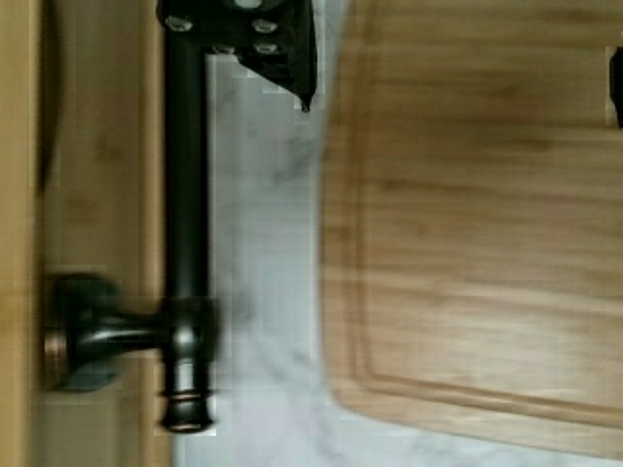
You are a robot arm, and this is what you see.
Operator: Looking at this photo, is the bar at pixel [182, 193] farther from the camera than the spot at [279, 304]? Return a boolean.
Robot: False
Operator: Distance from camera to the cutting board at pixel [544, 244]: does it exceed 50 centimeters? Return a boolean.
Robot: False
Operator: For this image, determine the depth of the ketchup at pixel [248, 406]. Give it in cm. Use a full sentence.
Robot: I can't find the ketchup in this picture.
